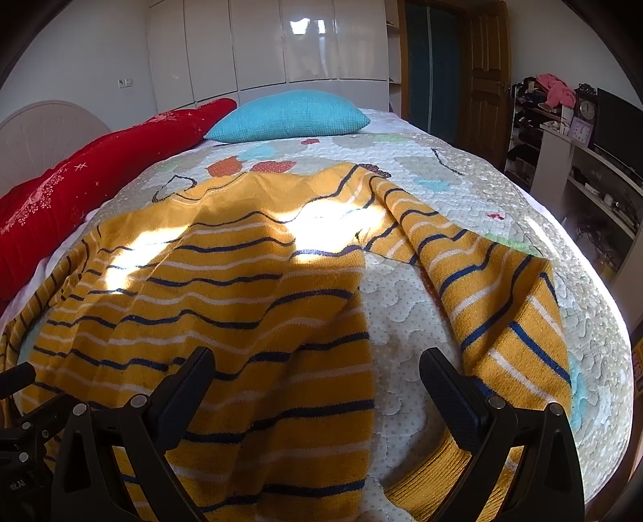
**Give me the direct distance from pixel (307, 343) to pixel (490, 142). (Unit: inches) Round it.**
Approximately 109 in

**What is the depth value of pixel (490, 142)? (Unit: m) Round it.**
Approximately 1.77 m

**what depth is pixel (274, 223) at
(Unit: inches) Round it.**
Approximately 9 in

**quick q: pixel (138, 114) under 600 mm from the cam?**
No

